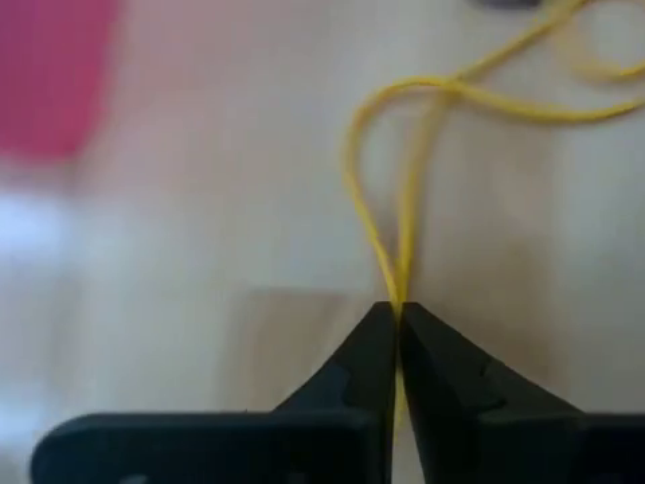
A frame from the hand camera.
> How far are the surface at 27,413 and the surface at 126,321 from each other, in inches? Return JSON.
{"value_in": 1.8}
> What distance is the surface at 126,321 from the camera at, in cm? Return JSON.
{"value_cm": 13.3}
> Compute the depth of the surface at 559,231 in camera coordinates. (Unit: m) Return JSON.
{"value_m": 0.098}
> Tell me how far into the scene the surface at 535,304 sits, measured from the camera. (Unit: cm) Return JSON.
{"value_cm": 9.9}
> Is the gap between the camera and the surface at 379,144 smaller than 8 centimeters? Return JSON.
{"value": false}
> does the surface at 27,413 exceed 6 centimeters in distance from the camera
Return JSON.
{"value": true}
